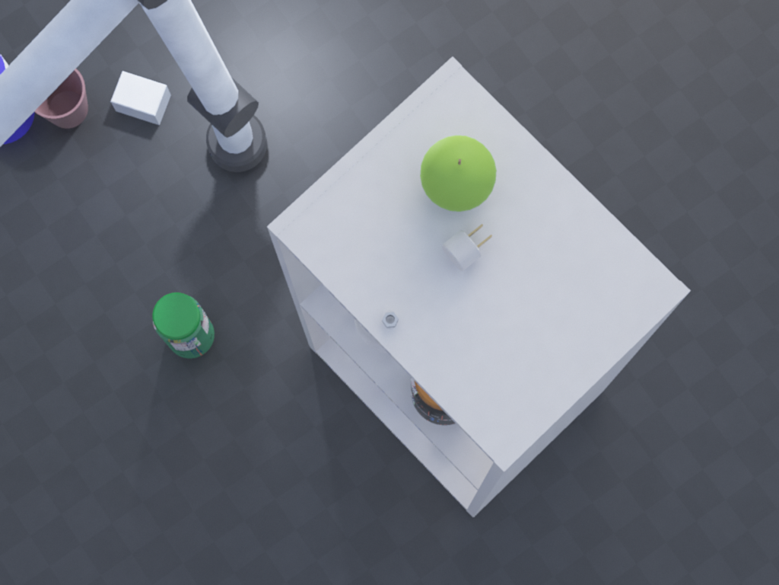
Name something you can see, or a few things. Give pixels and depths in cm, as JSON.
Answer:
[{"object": "block", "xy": [141, 97], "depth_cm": 208.0}, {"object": "jar", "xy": [183, 325], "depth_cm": 191.6}]

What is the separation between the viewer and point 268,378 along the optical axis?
6.708ft

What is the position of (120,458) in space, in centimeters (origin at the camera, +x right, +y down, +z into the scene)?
(-34.7, 21.3, 202.6)

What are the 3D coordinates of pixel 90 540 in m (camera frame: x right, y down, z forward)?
(-0.381, 0.316, 2.005)

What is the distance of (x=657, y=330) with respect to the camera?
205.2 centimetres

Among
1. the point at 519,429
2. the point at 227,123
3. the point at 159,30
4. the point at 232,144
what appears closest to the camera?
the point at 519,429

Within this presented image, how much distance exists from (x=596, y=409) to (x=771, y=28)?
0.58 m

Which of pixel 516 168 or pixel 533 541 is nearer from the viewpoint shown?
pixel 516 168

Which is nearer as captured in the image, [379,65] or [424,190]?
[424,190]

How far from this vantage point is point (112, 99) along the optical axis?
2080mm

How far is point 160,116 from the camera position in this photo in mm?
2102

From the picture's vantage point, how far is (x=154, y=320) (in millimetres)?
1917

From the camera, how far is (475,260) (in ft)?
4.59

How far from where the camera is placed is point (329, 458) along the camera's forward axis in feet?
6.64

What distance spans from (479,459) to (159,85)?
721 millimetres

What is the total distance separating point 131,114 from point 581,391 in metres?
0.94

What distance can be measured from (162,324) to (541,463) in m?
0.52

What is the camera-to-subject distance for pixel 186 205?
2.09m
